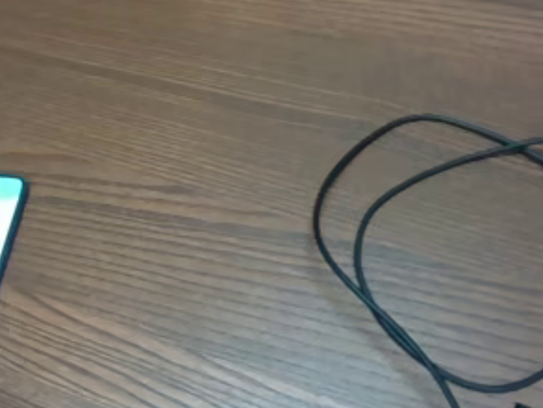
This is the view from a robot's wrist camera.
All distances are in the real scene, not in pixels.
| line length the point at (80, 190) to the point at (312, 76) | 21.7 centimeters |
| the point at (56, 373) → the point at (321, 353) length | 18.8 centimeters |
| camera-nearest of the point at (37, 195) and the point at (56, 373) | The point at (56, 373) |
| the point at (173, 4) depth | 57.0 centimeters |
